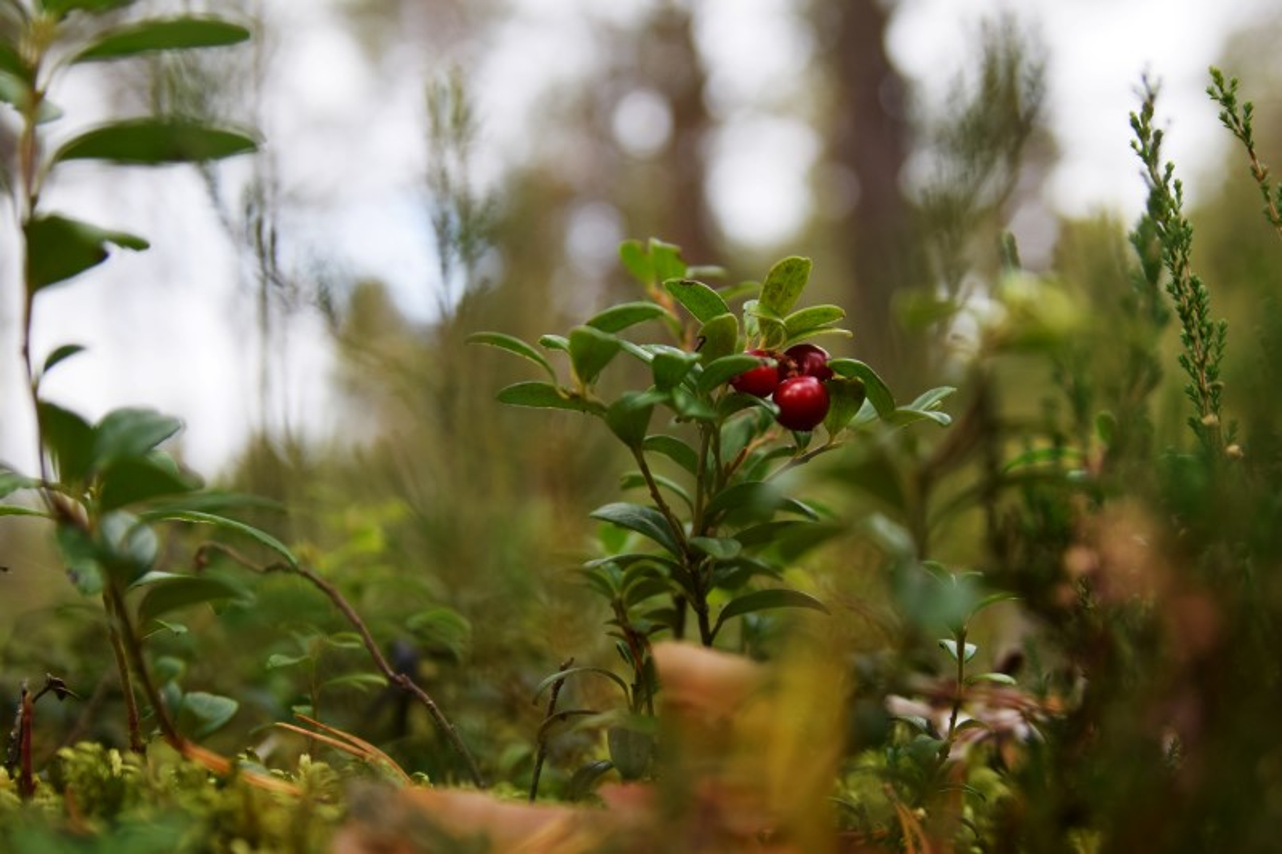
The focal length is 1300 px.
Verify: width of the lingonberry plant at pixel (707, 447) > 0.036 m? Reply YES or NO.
YES
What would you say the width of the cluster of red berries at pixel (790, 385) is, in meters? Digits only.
0.014
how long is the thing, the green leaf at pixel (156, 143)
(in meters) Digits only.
0.026
